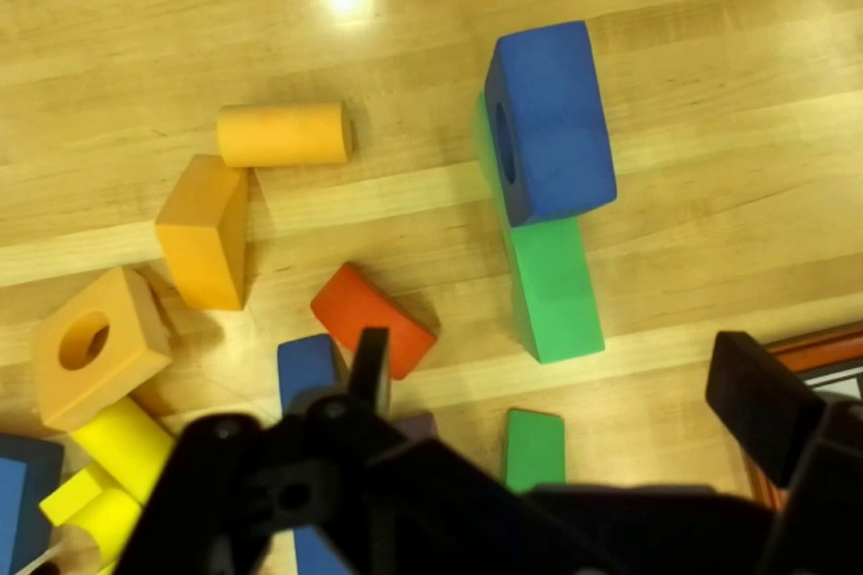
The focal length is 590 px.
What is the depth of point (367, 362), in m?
0.133
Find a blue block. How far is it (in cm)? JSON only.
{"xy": [560, 127], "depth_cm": 23.6}
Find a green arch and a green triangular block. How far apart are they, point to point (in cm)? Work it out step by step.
Green arch: at (556, 287), depth ≈ 31.3 cm
Green triangular block: at (533, 450), depth ≈ 36.7 cm
Gap across the image ≈ 10.2 cm
Depth gap = 36.7 - 31.3 = 5.4 cm
Straight-line distance = √(gap across the image² + depth gap²) = √(10.2² + 5.4²) = 11.5 cm
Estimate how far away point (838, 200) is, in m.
0.389
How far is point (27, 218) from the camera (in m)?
0.389
